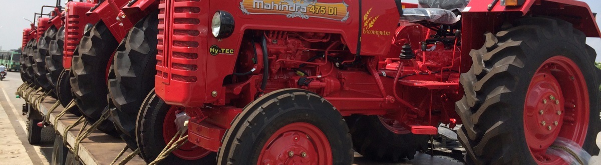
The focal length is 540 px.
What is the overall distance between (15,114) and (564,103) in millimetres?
13430

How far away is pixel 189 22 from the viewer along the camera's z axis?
3461 mm

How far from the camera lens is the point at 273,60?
12.7 feet

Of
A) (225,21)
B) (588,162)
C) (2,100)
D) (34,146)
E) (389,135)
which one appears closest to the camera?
(225,21)

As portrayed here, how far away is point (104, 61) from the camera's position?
20.1 ft

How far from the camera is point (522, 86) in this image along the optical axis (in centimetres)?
391

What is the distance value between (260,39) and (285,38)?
21 cm

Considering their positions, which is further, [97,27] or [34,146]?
[34,146]

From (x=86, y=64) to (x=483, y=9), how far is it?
4.27 meters

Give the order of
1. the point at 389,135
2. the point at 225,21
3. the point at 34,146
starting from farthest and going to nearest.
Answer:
the point at 34,146
the point at 389,135
the point at 225,21

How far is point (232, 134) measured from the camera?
317cm

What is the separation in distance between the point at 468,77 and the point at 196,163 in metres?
2.32

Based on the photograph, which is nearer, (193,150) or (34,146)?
(193,150)

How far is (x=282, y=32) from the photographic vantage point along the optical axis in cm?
390

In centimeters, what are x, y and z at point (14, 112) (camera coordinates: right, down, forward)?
(-754, 80, 1420)

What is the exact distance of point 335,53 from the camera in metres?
4.28

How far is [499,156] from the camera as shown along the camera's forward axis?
3889 millimetres

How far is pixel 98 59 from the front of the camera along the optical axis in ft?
19.9

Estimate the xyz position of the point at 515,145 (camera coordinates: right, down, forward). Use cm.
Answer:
(157, 46, 392)

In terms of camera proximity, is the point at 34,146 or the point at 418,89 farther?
the point at 34,146

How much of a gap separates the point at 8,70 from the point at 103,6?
39.0 m

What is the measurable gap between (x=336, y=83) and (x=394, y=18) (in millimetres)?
774

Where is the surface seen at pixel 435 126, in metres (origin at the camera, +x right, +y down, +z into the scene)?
(1.24, 0.41, 4.94)
